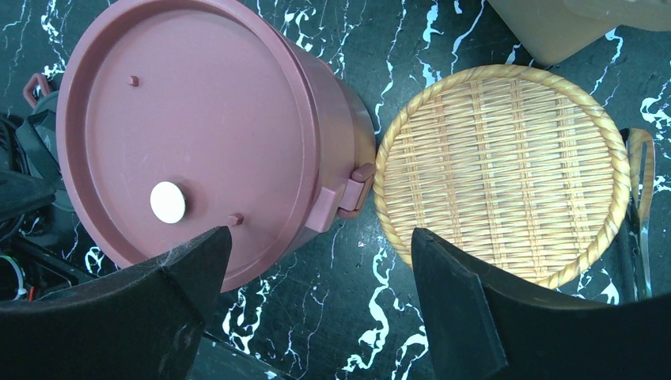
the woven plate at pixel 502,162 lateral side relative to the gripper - Right.
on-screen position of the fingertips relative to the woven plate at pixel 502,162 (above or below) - Below.
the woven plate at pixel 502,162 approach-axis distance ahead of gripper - 10 cm.
